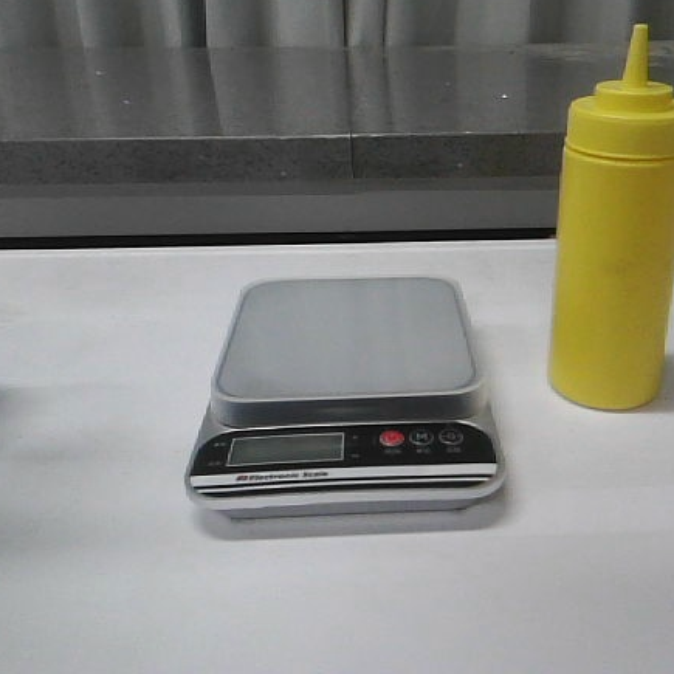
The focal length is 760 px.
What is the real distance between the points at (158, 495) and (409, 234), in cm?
36.5
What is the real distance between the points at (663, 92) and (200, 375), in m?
0.304
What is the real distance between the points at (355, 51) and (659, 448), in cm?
96.4
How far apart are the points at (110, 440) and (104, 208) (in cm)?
32.4
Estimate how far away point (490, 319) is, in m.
0.527
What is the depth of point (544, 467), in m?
0.378
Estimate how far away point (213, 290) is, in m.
0.573
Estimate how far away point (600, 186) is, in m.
0.380
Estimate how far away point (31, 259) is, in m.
0.638
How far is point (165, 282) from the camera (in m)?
0.588
